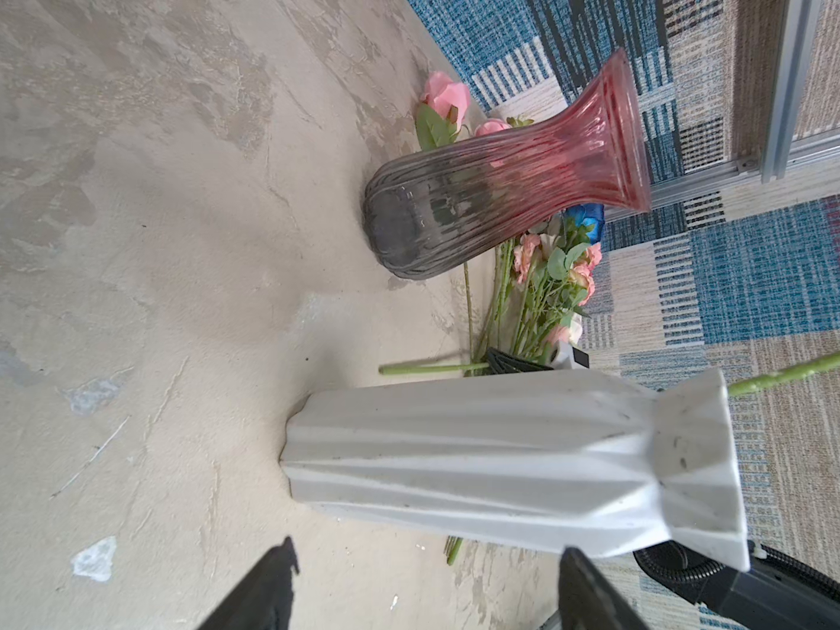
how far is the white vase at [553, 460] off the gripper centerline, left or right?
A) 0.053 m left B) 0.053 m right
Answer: B
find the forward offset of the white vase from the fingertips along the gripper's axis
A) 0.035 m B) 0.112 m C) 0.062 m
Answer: C
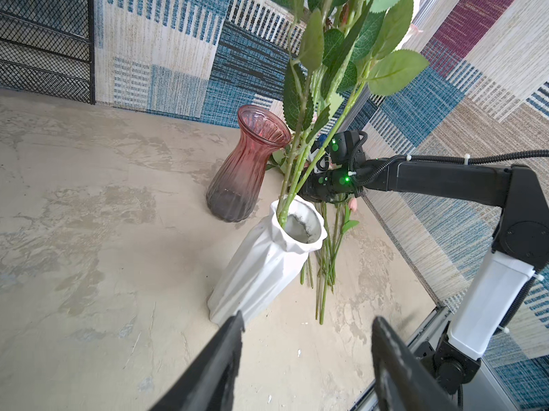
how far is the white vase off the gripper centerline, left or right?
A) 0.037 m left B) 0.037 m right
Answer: A
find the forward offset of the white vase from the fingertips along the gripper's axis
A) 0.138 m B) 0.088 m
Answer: A
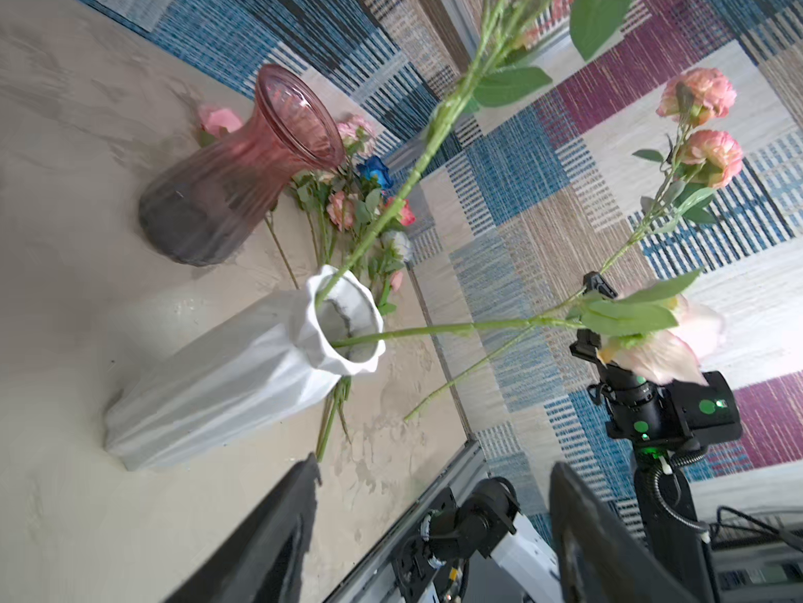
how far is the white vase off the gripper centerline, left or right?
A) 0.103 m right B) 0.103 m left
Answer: B
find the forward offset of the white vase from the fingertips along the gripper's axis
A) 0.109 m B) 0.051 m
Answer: A
